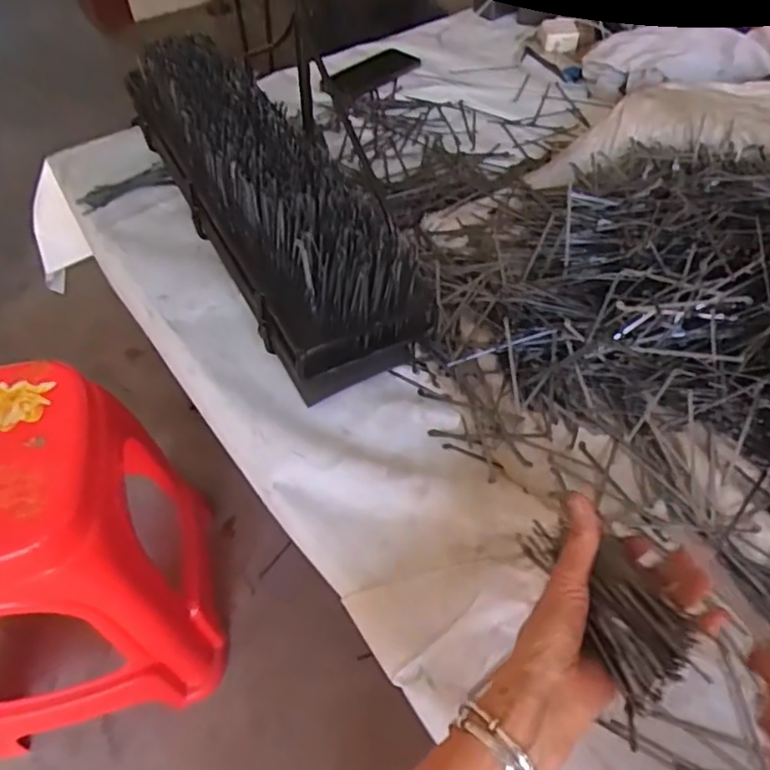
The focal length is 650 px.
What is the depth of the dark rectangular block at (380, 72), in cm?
102.3
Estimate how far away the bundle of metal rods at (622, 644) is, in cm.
42.3
